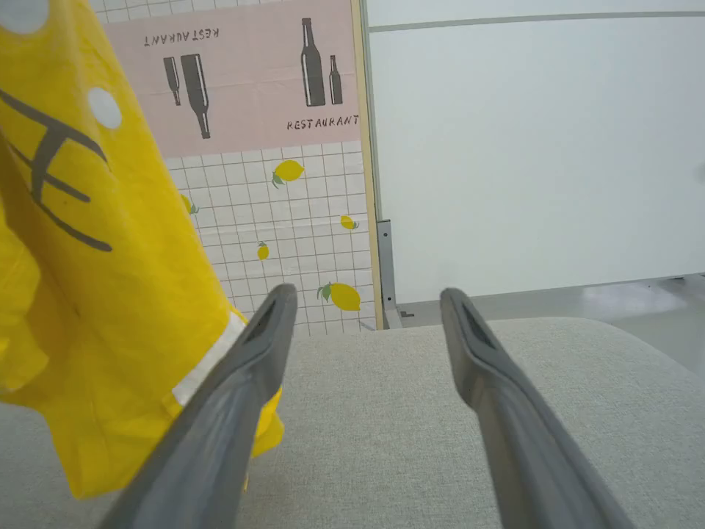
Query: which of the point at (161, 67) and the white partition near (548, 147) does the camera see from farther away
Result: The white partition near (548, 147).
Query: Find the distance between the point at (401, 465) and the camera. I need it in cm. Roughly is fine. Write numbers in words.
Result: Twenty-eight centimetres.
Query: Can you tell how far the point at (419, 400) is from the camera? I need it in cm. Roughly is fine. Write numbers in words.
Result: Thirty-five centimetres.
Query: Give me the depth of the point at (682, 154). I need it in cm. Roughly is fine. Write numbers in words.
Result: One hundred three centimetres.
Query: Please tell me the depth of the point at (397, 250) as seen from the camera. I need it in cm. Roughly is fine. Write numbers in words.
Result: One hundred thirteen centimetres.
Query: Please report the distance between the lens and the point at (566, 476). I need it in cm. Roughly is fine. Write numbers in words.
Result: Five centimetres.
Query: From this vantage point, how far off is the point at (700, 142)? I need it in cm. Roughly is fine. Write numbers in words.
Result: One hundred two centimetres.
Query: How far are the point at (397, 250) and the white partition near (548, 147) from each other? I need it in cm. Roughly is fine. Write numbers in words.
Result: Fifty-two centimetres.
